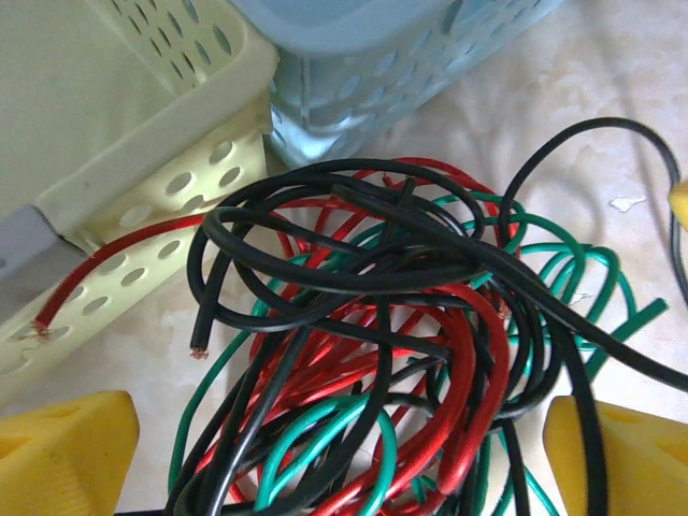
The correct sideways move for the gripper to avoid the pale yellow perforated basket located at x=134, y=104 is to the right.
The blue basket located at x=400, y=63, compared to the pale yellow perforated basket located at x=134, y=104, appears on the right side in the image.
